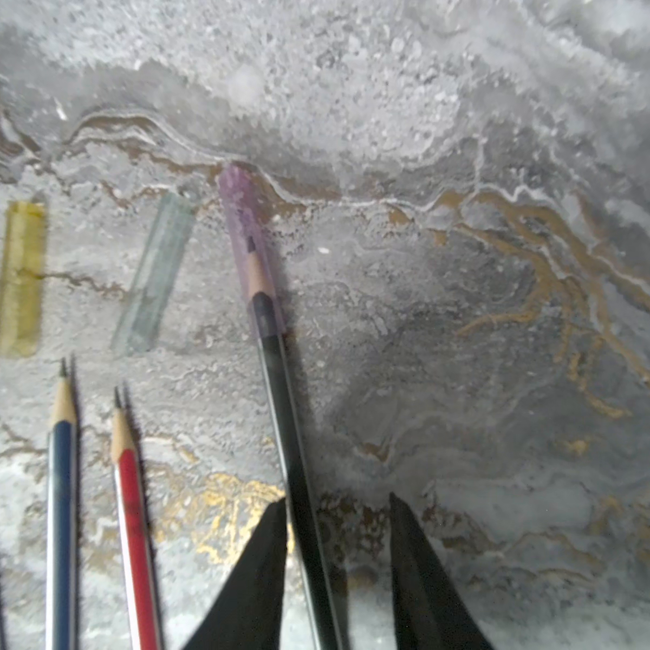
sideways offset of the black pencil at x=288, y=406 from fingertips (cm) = left by 1.6
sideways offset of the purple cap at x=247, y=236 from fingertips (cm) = left by 3.0
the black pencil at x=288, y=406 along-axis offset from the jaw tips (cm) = 2.1
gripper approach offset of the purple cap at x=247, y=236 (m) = 0.046
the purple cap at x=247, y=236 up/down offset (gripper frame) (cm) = up by 5.9
